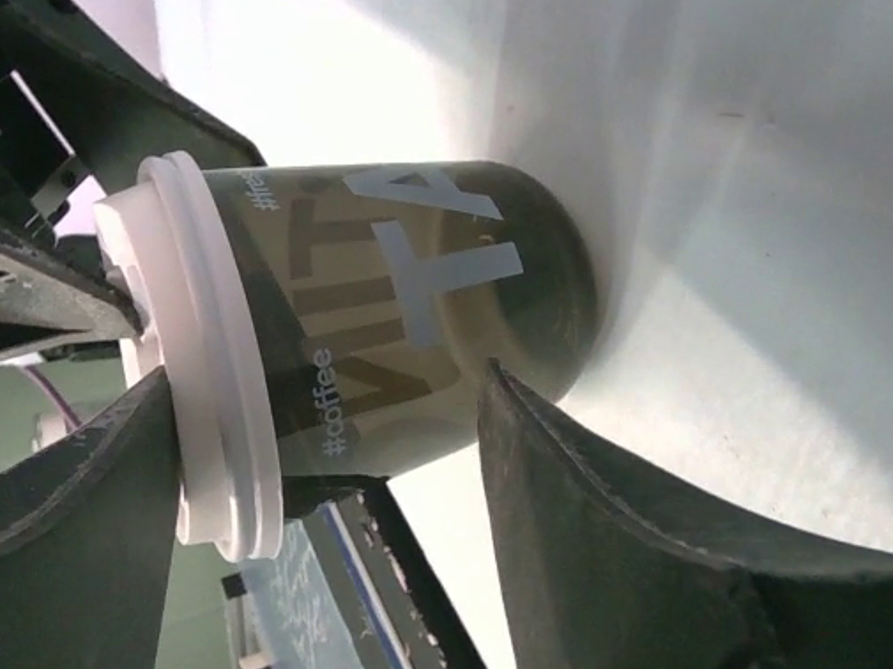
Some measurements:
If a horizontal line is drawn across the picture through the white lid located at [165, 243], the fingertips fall below it.
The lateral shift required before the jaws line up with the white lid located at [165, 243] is 32 mm to the left.
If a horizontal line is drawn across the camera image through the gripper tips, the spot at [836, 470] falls below it.
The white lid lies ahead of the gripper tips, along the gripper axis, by 17 mm.
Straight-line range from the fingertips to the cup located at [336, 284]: 19 mm.
